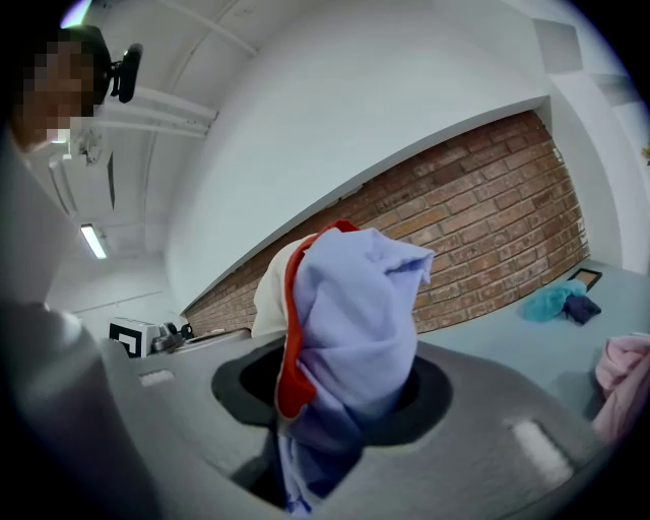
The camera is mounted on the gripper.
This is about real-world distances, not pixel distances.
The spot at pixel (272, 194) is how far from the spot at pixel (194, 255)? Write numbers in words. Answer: One hundred thirty-five centimetres.
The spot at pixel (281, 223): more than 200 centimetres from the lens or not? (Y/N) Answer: N.
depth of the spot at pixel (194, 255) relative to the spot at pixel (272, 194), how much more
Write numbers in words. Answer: Sixty-five centimetres.
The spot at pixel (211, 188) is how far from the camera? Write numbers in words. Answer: Ninety-six centimetres.
